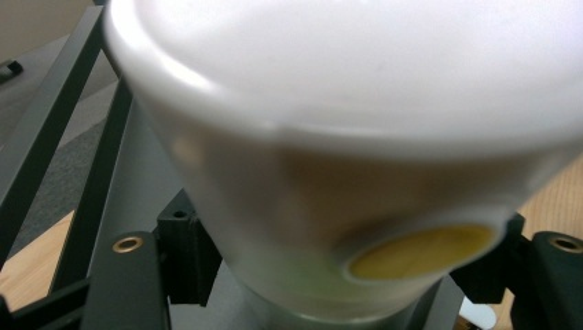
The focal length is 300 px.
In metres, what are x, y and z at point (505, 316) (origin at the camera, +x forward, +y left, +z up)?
(0.220, -0.159, -0.113)

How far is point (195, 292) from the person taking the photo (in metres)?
0.07

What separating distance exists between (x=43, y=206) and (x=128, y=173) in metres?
1.06

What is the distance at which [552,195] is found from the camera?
0.29 m

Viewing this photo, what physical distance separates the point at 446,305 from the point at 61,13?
143.8 centimetres

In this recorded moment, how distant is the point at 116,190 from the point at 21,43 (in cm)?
123.5

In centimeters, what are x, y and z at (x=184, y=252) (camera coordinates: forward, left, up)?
(7.2, 2.6, -2.1)

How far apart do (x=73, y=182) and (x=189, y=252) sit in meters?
1.25

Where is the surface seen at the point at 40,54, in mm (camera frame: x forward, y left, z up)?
(1642, 1393, 617)

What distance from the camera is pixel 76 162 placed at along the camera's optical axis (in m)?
1.13

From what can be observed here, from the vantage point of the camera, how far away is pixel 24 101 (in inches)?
54.28

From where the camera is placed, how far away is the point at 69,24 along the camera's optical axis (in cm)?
110.3

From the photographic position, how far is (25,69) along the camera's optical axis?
154.5 cm

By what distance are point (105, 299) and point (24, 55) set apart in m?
2.23

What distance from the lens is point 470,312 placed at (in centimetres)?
22.2

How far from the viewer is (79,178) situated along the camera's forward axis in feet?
3.54

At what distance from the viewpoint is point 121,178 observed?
0.700 ft
